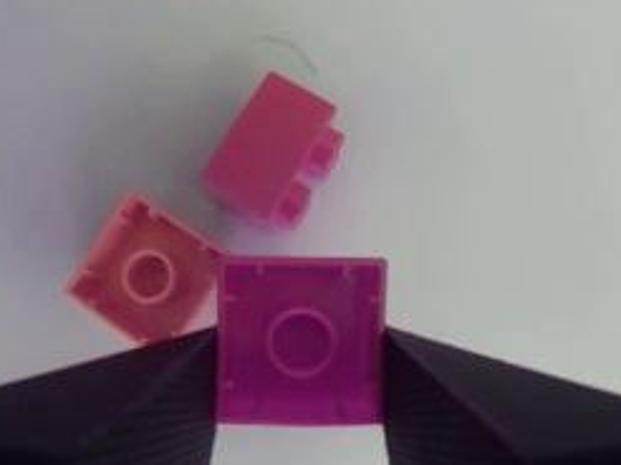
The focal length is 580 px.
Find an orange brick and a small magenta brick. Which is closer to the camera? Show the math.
Orange brick: at (145, 271), depth ≈ 13.7 cm
Small magenta brick: at (301, 327), depth ≈ 10.6 cm
Depths: 10.6 < 13.7
Closer: small magenta brick
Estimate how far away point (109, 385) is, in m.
0.066
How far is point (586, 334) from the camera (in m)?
0.155
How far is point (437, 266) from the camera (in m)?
0.158
